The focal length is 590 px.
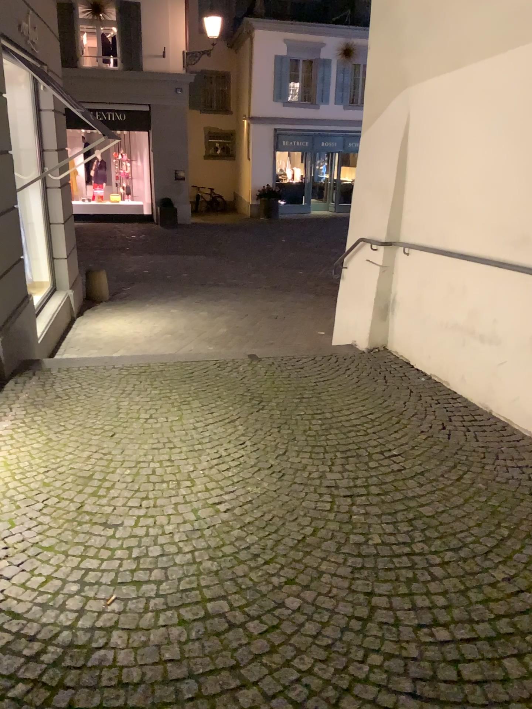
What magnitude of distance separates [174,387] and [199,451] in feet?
3.24

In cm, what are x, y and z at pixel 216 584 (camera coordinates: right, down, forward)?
(-16, 78, 193)

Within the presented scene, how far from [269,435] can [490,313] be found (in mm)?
1443

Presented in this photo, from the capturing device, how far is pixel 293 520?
2.33 metres

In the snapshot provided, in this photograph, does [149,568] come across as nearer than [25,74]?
Yes

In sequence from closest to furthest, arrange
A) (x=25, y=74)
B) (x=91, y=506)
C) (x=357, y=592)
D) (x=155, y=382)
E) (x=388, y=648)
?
(x=388, y=648) < (x=357, y=592) < (x=91, y=506) < (x=155, y=382) < (x=25, y=74)

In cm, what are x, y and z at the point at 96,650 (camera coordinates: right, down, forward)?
(-47, 85, 163)

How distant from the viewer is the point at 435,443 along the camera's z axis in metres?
3.04

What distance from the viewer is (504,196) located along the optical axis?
317cm

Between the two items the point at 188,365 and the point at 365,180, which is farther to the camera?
the point at 365,180

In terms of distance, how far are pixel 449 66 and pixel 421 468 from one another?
8.30 ft

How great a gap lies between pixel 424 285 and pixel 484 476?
1.77 metres

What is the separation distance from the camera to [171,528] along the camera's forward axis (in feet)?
7.34

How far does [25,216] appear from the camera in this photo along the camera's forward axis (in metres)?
4.64

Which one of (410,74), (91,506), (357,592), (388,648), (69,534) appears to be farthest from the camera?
(410,74)

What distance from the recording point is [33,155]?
4754mm

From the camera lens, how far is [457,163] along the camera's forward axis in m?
3.63

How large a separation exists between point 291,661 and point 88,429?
1889mm

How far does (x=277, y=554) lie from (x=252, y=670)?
0.54 meters

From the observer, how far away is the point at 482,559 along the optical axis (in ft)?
6.85

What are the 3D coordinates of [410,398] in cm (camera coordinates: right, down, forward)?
(91, 33, 366)

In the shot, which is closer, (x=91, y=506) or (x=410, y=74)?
(x=91, y=506)

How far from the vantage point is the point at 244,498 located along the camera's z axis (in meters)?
2.49
